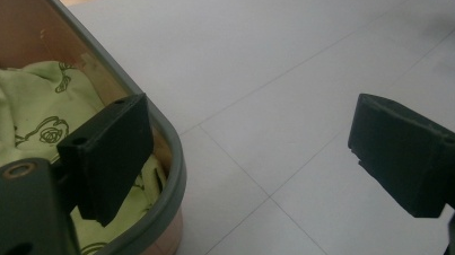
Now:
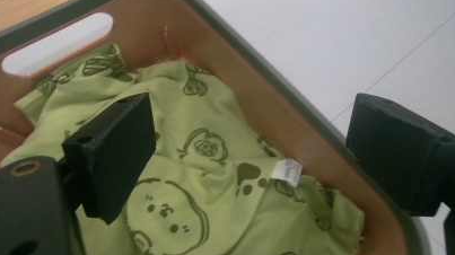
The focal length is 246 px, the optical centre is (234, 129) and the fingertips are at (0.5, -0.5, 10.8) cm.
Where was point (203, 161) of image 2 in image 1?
[42, 147]
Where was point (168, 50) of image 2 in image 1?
[48, 52]
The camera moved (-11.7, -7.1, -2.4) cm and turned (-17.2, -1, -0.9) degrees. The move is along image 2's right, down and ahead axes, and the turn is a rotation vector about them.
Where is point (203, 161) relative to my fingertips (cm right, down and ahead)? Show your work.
Same point in image 1: (42, 147)
Lens distortion: small
Corrected for the turn = (42, 147) rotated by (17.2, 1, 0.9) degrees = (44, 69)
Disparity in x = 44 − 203 = -159 px
Pixels from centre = 44 − 234 = -190 px
Depth = (focal length × move right − pixels from centre × move ahead) / disparity = (246 × (-11.7) − (-190) × (-2.4)) / (-159) = (-2878.2 − 456) / (-159) = -3334.2 / (-159) = 21.0 cm
Right of the camera = (x − centre x) × depth / focal length = (203 − 234) × 21.0 / 246 = -2.6 cm
Down from the camera = (y − centre y) × depth / focal length = (161 − 129) × 21.0 / 246 = 2.7 cm
From the fingertips = (right, down, depth) − fingertips = (-2.6, 2.7, 21.0) − (0.5, -0.5, 10.8) = (-3.1, 3.2, 10.2) cm
If I closed now, would that point be between the fingertips? no
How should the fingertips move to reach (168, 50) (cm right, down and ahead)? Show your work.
Same point in image 1: (48, 52)
Lens distortion: small
Corrected for the turn = (48, 52) rotated by (17.2, 1, 0.9) degrees = (28, -42)
Disparity in x = 28 − 168 = -140 px
Pixels from centre = 28 − 234 = -206 px
Depth = (focal length × move right − pixels from centre × move ahead) / disparity = (246 × (-11.7) − (-206) × (-2.4)) / (-140) = (-2878.2 − 494.4) / (-140) = -3372.6 / (-140) = 24.1 cm
Right of the camera ≈ -6.5 cm
Down from the camera ≈ -7.9 cm
From the fingertips = (right, down, depth) − fingertips = (-6.5, -7.9, 24.1) − (0.5, -0.5, 10.8) = (-7.0, -7.4, 13.3) cm
If I closed now, would that point be between the fingertips? no
